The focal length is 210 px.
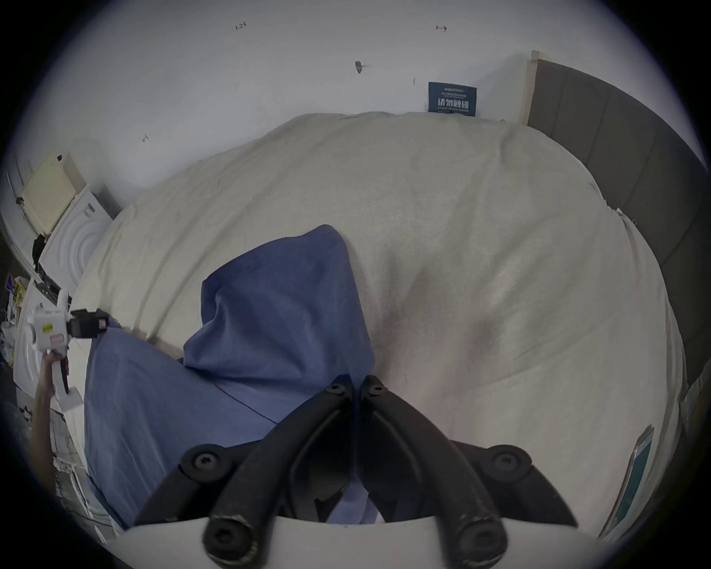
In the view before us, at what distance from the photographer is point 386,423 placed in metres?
0.067

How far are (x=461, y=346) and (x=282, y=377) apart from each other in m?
0.142

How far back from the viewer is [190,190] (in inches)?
16.27

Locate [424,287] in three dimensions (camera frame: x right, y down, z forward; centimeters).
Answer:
(6.0, 0.2, 17.6)

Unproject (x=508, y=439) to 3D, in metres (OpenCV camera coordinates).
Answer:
(0.117, 0.118, 0.102)

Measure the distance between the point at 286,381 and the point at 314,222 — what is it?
179 mm

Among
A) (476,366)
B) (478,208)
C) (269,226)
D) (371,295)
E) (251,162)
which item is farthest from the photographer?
(251,162)

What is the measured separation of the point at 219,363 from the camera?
155 mm

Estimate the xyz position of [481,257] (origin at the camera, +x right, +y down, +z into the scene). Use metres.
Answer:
(0.124, -0.026, 0.181)

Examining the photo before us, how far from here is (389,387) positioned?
0.141 metres

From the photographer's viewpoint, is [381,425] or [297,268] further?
[297,268]

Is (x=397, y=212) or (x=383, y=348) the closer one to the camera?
(x=383, y=348)

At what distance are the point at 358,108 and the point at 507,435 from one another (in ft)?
2.762

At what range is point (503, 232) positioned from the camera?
19.2 cm

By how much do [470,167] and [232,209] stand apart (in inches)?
15.40

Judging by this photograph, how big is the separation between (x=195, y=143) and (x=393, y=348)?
1039 millimetres

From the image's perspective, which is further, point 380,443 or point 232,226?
point 232,226

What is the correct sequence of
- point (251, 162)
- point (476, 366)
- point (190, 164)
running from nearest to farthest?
point (476, 366) < point (251, 162) < point (190, 164)

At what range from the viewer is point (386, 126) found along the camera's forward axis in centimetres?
42.3

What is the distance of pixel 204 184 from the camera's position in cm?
40.1

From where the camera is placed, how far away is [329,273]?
0.185 m

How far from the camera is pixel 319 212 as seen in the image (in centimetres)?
25.3

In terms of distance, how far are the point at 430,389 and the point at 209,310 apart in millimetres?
225
